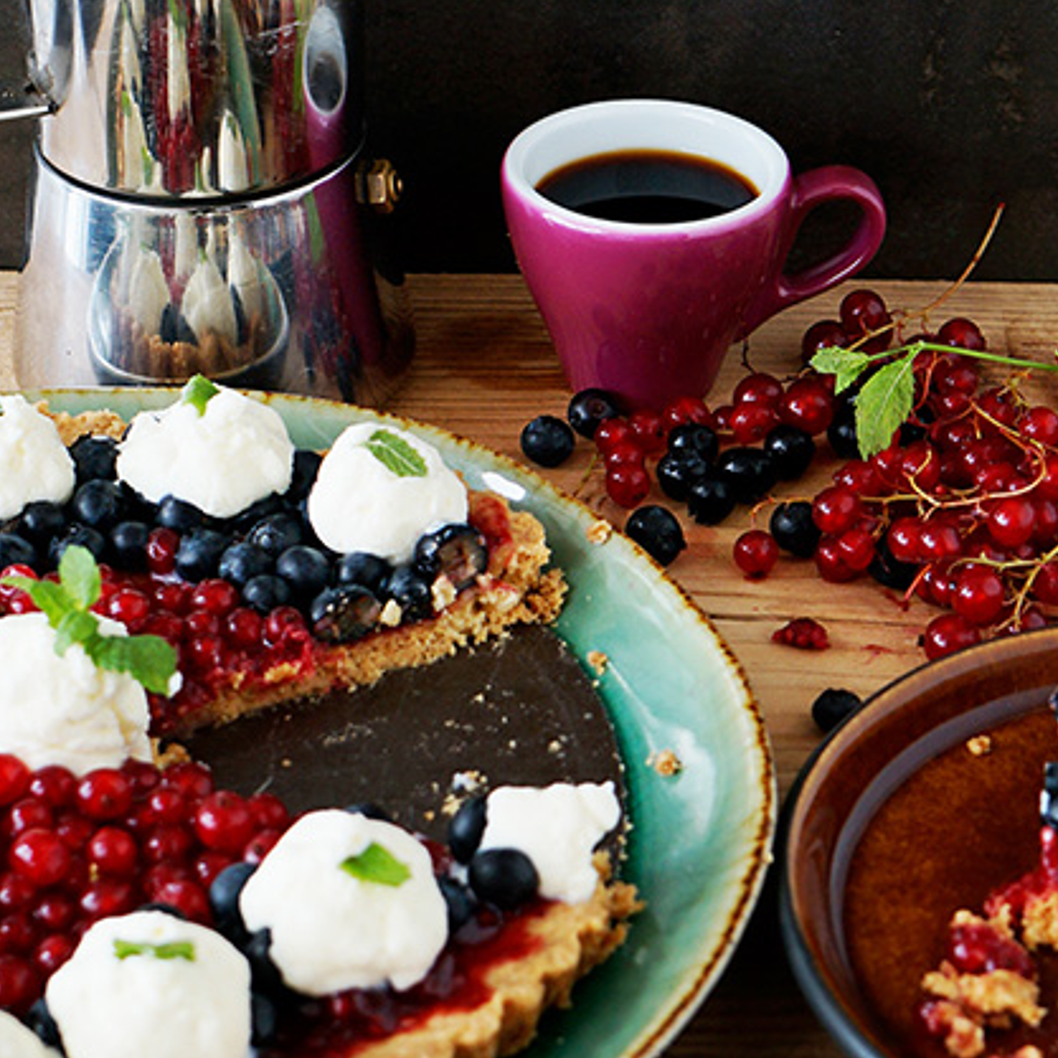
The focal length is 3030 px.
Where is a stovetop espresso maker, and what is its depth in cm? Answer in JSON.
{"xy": [178, 11], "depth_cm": 69.0}
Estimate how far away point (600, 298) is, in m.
0.73
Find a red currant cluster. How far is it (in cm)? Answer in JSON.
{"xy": [929, 488], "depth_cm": 71.6}
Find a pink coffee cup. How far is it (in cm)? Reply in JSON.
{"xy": [655, 247], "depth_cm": 71.7}
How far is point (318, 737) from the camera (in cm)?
65.4
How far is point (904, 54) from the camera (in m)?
0.79
